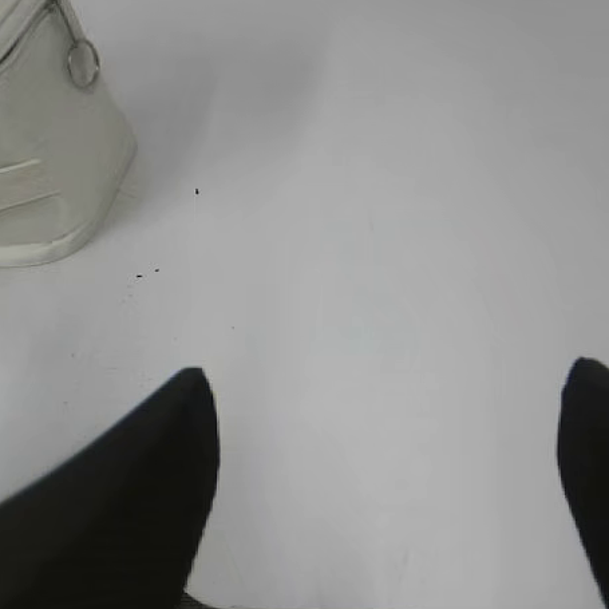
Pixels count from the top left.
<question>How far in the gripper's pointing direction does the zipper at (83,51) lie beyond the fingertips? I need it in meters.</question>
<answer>0.312 m or so.</answer>
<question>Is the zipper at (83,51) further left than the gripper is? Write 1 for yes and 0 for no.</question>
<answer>1</answer>
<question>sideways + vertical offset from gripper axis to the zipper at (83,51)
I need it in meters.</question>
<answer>It's 0.173 m left and 0.035 m up.</answer>
